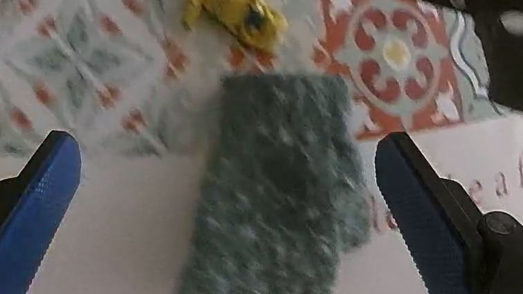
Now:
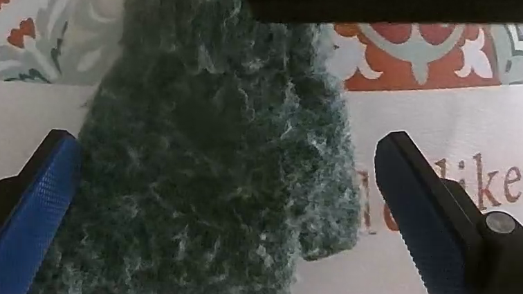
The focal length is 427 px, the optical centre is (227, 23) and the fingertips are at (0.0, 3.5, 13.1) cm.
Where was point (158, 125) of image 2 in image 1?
[256, 179]
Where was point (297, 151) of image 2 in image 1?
[340, 188]
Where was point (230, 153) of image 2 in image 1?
[302, 192]
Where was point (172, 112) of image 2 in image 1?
[262, 169]
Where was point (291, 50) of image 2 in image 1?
[331, 125]
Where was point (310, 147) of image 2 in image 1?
[347, 185]
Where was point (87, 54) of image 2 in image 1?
[186, 132]
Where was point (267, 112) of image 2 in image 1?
[321, 165]
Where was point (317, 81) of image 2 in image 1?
[345, 143]
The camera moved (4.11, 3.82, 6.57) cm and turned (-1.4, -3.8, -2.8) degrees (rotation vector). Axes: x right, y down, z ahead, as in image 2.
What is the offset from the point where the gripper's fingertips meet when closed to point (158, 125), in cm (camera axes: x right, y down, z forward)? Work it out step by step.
In image 1: (256, 179)
Lens distortion: small
Corrected for the turn = (256, 179) rotated by (1.4, 3.8, 2.8) degrees = (277, 170)
Parallax in x = 277 - 158 = 119 px
Pixels from centre = 277 - 227 = 50 px
Depth = (focal length × move right - pixels from centre × move ahead) / parallax = (427 × 4.11 - 50 × 6.57) / 119 = (1754.97 - 328.5) / 119 = 1426.47 / 119 = 12.0 cm
Right of the camera = (x - centre x) × depth / focal length = (158 - 227) × 12.0 / 427 = -1.9 cm
Down from the camera = (y - centre y) × depth / focal length = (125 - 23) × 12.0 / 427 = 2.9 cm
Offset = (right, down, depth) - fingertips = (-1.9, 2.9, 12.0) - (0.0, 3.5, 13.1) = (-1.9, -0.6, -1.1) cm
Between the fingers? yes
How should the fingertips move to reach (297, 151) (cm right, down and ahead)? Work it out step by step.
In image 1: (340, 188)
Lens distortion: too large to triangulate
Depth by eye ≈ 11.7 cm
Right of the camera ≈ 2.0 cm
Down from the camera ≈ 3.7 cm
Offset = (right, down, depth) - fingertips = (2.0, 3.7, 11.7) - (0.0, 3.5, 13.1) = (2.0, 0.2, -1.4) cm
Between the fingers? yes
